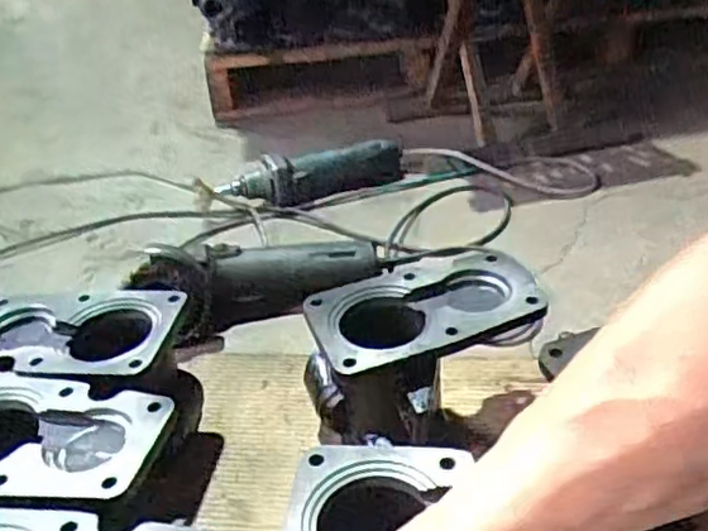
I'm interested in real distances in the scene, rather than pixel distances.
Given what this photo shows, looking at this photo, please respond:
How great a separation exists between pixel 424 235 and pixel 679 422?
28.60 inches

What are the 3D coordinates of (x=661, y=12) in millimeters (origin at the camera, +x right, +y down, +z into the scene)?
(543, -447, 1319)

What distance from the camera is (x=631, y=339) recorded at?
0.937 feet

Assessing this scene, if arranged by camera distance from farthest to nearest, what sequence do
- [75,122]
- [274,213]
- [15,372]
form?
[75,122], [274,213], [15,372]

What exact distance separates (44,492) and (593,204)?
0.733 meters

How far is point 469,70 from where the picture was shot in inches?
44.54

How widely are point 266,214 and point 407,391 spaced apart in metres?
0.505

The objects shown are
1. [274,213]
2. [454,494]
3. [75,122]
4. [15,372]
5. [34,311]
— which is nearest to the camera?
[454,494]

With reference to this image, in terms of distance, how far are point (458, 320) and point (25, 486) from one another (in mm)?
331

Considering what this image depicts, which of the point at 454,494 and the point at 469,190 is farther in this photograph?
the point at 469,190

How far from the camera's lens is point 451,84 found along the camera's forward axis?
124.9 cm

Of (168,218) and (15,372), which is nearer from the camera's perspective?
(15,372)

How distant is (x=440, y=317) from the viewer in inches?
23.69

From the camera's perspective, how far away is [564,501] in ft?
0.935

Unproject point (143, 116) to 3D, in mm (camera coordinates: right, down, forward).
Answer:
(-411, -290, 1480)

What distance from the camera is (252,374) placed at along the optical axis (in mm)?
762

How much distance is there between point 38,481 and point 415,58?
911 millimetres

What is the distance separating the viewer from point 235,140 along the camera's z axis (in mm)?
1276

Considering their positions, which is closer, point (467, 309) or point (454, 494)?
point (454, 494)

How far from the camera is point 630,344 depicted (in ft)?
0.933

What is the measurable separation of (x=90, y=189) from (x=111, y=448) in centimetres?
72.5

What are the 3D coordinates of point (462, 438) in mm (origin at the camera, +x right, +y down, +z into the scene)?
(94, 150, 652)

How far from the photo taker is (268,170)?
3.332 feet
